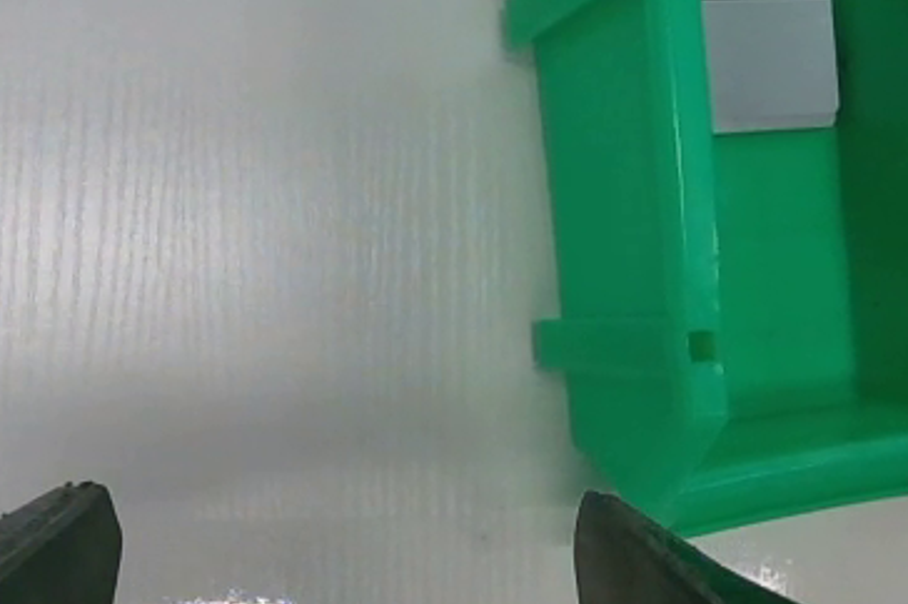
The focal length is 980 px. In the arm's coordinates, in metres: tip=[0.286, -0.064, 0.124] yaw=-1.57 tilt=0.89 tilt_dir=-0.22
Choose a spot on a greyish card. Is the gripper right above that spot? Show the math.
Greyish card: pixel (769, 33)
Going straight down, the gripper lands at: (243, 442)
Gap right in the image ≈ 0.152 m
Gap up in the image ≈ 0.120 m
Image right, in the arm's axes = (cos(yaw), sin(yaw)) = (cos(-1.57), sin(-1.57)) = (0.001, -1.000)
Image up, in the arm's axes = (-sin(yaw), cos(yaw)) = (1.000, 0.001)
Move = gap right · image right + gap up · image up = 0.152 · (0.001, -1.000) + 0.120 · (1.000, 0.001) = (0.120, -0.152) m
New position = tip + move = (0.286, -0.064) + (0.120, -0.152) = (0.406, -0.216) m
Distance to move = √(0.120² + (-0.152)²) = 0.194 m
Lined up (within 0.02 m)? 0.194 ≥ 0.02, so no
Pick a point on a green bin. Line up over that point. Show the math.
Green bin: pixel (662, 163)
Going straight down, the gripper lands at: (243, 442)
Gap right in the image ≈ 0.077 m
Gap up in the image ≈ 0.064 m
Image right, in the arm's axes = (cos(yaw), sin(yaw)) = (cos(-1.57), sin(-1.57)) = (0.001, -1.000)
Image up, in the arm's axes = (-sin(yaw), cos(yaw)) = (1.000, 0.001)
Move = gap right · image right + gap up · image up = 0.077 · (0.001, -1.000) + 0.064 · (1.000, 0.001) = (0.064, -0.077) m
New position = tip + move = (0.286, -0.064) + (0.064, -0.077) = (0.350, -0.141) m
Distance to move = √(0.064² + (-0.077)²) = 0.100 m
Lined up before the move (within 0.02 m)? 0.100 ≥ 0.02, so no
